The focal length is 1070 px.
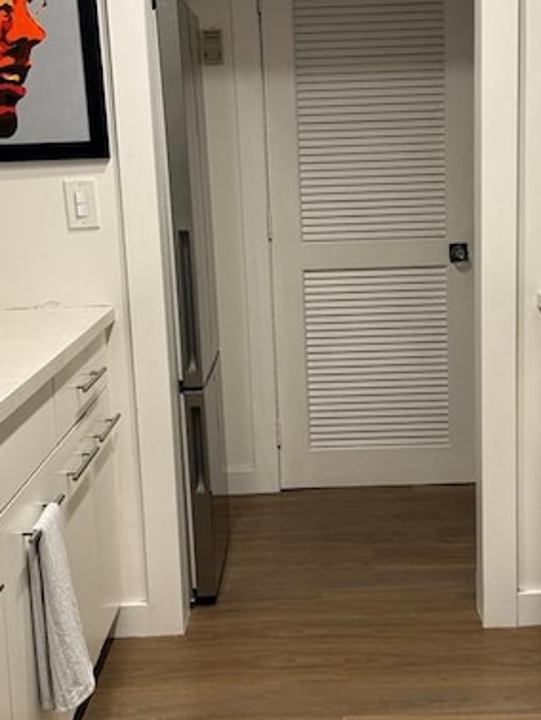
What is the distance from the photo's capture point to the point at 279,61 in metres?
3.88

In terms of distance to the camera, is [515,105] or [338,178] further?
[338,178]

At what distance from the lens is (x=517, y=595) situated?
2992mm

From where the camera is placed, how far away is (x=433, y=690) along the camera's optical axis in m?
2.67

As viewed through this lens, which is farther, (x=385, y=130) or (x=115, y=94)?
(x=385, y=130)

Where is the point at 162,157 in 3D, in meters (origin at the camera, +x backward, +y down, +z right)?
(-2.93, -0.55, -0.29)

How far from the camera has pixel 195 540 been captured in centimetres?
320

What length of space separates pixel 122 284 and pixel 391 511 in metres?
1.50

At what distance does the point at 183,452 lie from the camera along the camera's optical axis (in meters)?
3.09

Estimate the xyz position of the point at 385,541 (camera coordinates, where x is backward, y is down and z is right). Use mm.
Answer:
(-3624, 617, 393)

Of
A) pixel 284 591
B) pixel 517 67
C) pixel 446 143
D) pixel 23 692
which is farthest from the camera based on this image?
pixel 446 143

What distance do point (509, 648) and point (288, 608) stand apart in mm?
672

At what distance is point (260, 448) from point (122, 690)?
152cm

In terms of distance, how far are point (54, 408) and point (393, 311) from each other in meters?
1.96

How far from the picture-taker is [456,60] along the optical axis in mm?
3840

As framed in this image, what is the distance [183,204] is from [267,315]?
109 centimetres

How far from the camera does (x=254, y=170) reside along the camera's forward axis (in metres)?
3.95

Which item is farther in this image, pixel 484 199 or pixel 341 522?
pixel 341 522

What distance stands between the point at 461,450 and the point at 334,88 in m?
1.45

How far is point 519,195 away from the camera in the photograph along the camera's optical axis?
2.78 metres

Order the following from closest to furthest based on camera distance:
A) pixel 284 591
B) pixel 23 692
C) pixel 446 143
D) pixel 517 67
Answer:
1. pixel 23 692
2. pixel 517 67
3. pixel 284 591
4. pixel 446 143

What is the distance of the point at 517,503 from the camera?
295 centimetres

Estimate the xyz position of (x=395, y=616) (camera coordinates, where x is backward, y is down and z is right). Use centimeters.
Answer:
(-309, 74, 36)
